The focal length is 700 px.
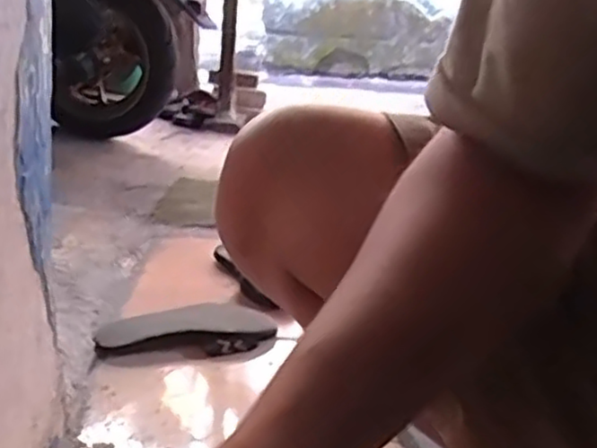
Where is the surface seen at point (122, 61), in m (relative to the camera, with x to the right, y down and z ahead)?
(-0.538, -0.491, 2.120)

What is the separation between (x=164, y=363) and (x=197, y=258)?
0.383 meters

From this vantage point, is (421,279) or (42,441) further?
(42,441)

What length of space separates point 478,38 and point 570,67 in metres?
0.051

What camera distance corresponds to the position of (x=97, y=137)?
206.3 cm

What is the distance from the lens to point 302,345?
0.959 ft

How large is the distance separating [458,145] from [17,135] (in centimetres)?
30.8

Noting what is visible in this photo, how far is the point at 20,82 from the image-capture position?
0.486 metres

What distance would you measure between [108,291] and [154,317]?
15.0 centimetres

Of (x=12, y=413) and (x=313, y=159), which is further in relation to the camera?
(x=12, y=413)

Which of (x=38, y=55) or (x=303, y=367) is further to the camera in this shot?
(x=38, y=55)

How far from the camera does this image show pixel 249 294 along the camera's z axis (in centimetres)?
106.8

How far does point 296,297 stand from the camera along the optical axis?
414 mm

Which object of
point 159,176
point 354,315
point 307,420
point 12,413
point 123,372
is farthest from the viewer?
point 159,176

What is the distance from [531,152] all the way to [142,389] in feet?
1.921

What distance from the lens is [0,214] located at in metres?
0.471

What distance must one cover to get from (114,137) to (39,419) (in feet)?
5.315

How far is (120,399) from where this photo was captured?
75.2 centimetres

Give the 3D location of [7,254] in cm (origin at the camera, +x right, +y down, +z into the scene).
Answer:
(-21.2, 2.2, 48.8)

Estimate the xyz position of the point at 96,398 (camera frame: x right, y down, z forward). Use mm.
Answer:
(-225, 194, 749)

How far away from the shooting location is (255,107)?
2.835 m

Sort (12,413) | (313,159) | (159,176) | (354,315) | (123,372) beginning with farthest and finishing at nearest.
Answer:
(159,176) > (123,372) > (12,413) > (313,159) > (354,315)

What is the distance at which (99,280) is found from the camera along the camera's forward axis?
1026 millimetres
